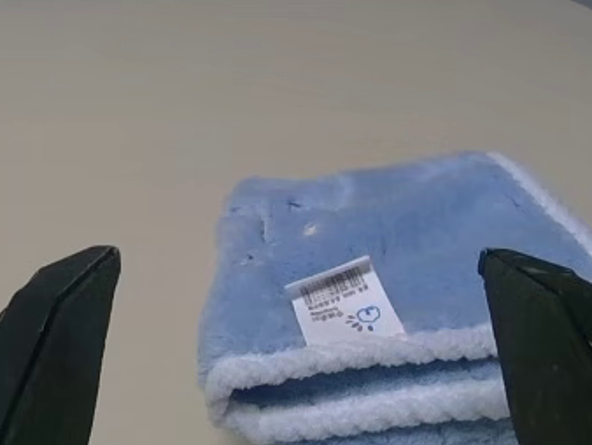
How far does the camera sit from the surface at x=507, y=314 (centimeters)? 12.0 cm
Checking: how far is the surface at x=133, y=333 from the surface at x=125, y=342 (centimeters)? 0.5 cm
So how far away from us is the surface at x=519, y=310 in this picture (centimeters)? 11.5 cm
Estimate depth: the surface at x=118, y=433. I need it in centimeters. 20.8 cm
